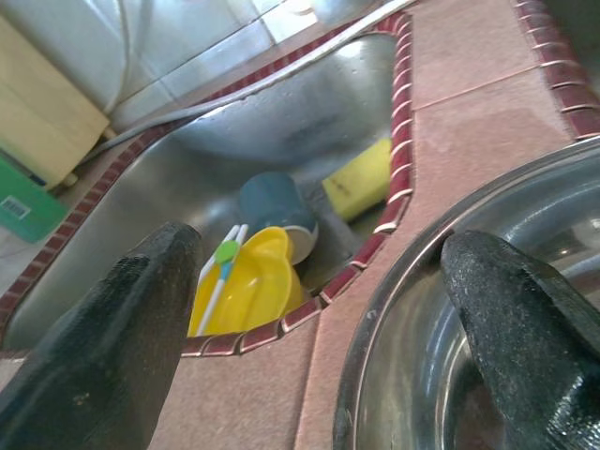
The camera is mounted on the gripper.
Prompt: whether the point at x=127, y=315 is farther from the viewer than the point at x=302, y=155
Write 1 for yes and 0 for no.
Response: 0

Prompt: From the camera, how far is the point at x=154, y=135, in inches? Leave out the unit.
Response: 20.3

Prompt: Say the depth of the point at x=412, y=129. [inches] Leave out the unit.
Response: 7.8

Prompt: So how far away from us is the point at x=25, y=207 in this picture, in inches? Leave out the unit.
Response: 16.9

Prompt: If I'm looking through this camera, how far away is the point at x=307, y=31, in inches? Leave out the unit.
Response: 17.1

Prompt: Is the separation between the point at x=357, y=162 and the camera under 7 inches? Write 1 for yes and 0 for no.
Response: 0

